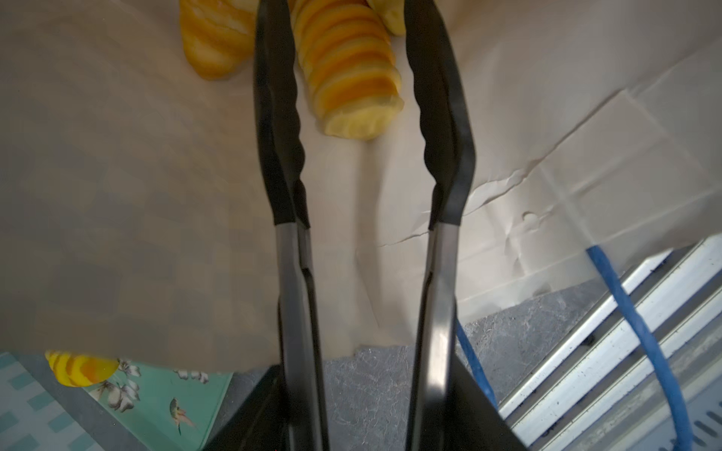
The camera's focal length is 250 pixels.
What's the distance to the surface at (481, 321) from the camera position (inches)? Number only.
8.9

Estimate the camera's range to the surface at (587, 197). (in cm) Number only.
19.1

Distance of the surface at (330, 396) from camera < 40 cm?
yes

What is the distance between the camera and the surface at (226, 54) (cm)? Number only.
18.7

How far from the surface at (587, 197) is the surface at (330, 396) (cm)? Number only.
30.5

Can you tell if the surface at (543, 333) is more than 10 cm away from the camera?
yes

